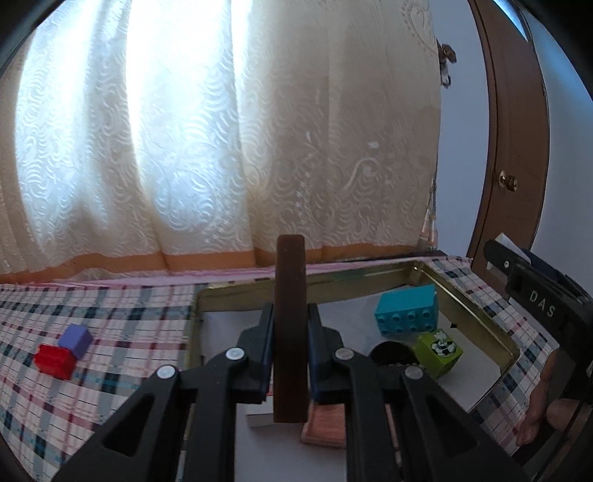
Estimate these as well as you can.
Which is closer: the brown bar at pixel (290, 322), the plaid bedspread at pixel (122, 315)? the brown bar
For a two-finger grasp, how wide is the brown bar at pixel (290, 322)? 0.6 in
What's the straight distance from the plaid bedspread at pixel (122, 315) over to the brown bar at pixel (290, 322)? 10.2 in
